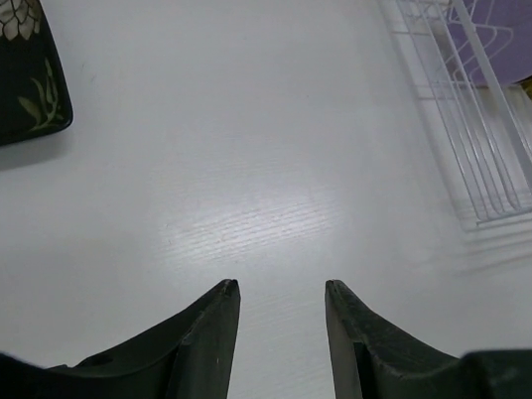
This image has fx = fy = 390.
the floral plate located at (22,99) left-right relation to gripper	left
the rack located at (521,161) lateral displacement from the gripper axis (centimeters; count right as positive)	+23.7
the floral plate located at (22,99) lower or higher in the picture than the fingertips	higher
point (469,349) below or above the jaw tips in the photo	below
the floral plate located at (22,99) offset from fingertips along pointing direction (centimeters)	22.8
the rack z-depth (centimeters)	39.3
